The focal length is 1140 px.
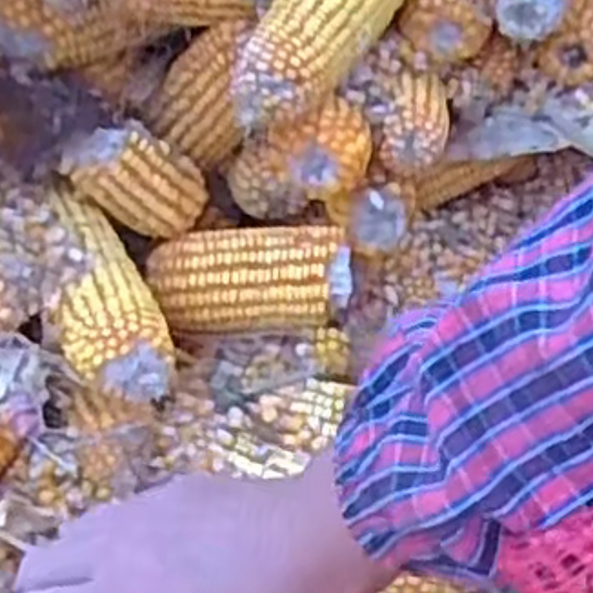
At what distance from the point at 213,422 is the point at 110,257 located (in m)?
0.10

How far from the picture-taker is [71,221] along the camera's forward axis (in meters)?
0.55

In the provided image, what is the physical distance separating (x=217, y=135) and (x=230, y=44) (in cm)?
5.2

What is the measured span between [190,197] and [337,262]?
8.1 cm

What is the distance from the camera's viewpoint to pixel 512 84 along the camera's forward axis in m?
0.63

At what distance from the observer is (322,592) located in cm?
38.4

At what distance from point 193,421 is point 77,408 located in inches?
2.29

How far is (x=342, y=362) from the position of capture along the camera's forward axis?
1.985 feet

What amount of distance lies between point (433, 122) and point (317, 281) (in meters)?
0.10

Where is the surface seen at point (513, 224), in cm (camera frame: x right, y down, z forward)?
(13.3, -4.4, 68.7)

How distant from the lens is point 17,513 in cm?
49.7

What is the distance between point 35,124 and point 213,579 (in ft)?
0.81

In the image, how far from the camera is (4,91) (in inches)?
20.91

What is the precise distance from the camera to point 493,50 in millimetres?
619

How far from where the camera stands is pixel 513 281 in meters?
0.33

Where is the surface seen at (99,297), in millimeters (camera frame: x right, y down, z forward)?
(-87, 1, 519)

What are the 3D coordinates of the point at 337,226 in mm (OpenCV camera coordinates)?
(22, -37, 595)

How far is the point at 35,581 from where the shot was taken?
16.40 inches
